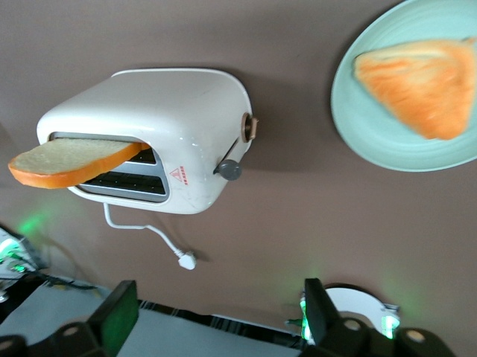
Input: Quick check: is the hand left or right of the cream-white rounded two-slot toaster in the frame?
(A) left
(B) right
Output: (B) right
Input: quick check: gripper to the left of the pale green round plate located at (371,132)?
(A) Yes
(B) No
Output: (A) Yes
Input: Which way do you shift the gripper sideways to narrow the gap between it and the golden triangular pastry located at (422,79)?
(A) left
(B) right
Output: (B) right
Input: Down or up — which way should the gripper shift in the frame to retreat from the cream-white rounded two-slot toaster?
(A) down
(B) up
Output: (A) down
